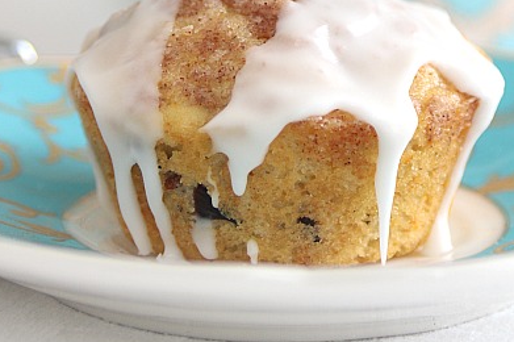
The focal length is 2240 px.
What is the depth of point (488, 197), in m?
0.398
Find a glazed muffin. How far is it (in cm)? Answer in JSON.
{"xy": [280, 120], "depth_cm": 36.0}
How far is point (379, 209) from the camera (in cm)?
37.0
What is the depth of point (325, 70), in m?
0.366
